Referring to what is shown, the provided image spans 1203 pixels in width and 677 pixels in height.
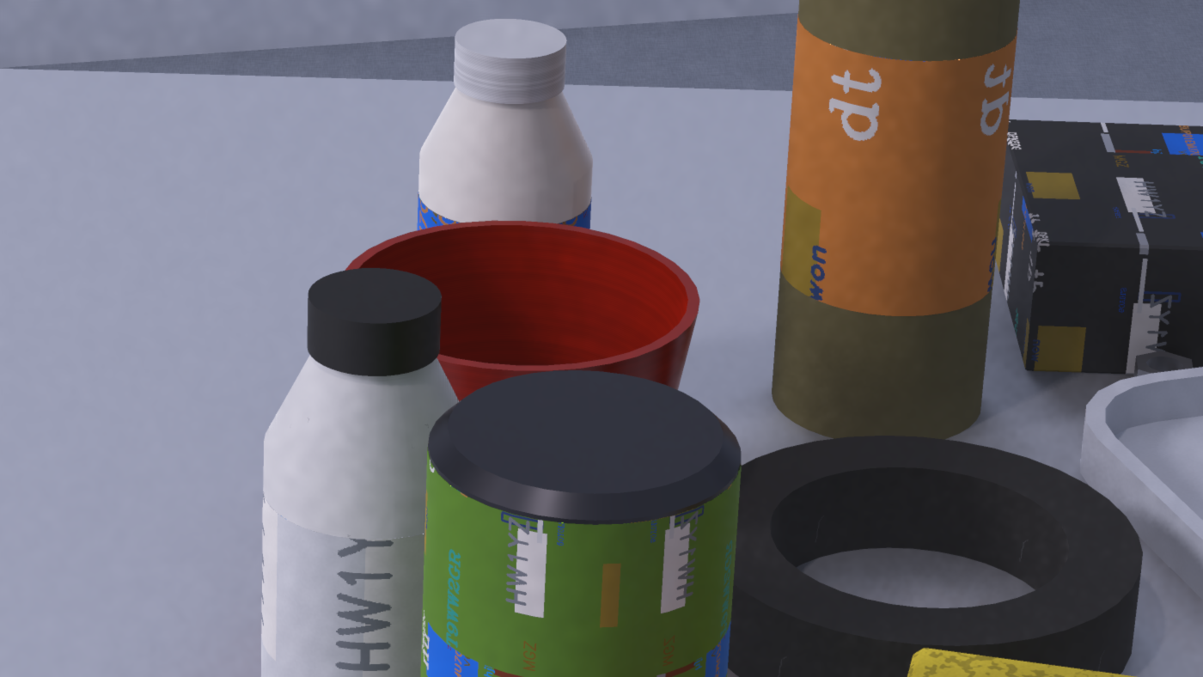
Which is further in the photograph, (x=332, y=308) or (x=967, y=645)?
(x=967, y=645)

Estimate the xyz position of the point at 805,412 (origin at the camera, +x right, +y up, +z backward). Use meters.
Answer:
(0.057, -0.021, -1.109)

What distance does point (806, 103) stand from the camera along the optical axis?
1078mm

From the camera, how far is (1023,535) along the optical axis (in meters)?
1.030

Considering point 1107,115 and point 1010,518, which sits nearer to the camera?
point 1010,518

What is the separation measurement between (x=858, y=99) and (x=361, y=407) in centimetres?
23.3

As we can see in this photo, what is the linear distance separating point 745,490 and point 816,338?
8.8cm

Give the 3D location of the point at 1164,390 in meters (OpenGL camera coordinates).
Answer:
(0.159, -0.015, -1.115)

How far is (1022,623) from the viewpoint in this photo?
965 millimetres

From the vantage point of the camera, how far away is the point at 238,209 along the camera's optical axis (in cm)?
123.3

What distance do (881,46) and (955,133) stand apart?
3.3cm

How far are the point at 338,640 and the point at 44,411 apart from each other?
227 millimetres

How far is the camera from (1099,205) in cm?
116.0

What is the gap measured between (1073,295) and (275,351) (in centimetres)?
23.1

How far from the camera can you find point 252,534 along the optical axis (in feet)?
3.409

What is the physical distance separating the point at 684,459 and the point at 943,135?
0.269m

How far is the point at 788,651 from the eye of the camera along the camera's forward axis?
0.967 meters

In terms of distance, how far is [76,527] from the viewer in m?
1.038

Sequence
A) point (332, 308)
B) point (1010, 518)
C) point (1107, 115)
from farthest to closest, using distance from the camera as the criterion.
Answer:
point (1107, 115)
point (1010, 518)
point (332, 308)

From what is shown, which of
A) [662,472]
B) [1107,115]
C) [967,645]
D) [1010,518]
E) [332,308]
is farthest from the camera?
[1107,115]

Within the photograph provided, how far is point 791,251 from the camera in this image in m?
1.099

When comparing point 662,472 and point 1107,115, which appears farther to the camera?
point 1107,115

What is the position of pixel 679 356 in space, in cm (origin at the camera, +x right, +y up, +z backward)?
(1.9, -0.4, -98.7)
